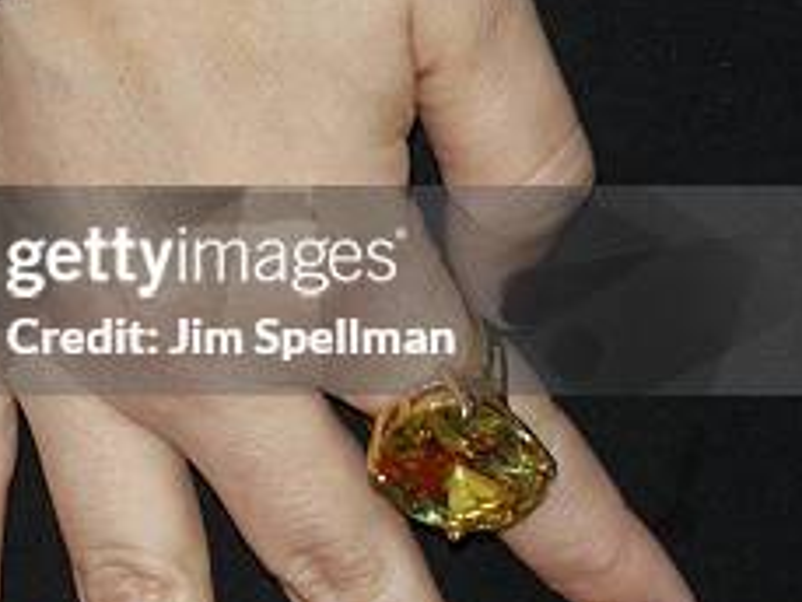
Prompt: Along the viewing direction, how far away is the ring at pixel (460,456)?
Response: around 45.7 centimeters

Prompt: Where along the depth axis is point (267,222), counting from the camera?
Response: around 45.1 centimeters

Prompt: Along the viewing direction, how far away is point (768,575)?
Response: around 49.0 centimeters

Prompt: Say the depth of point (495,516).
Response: around 46.2 centimeters

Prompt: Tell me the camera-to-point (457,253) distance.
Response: around 47.2 centimeters

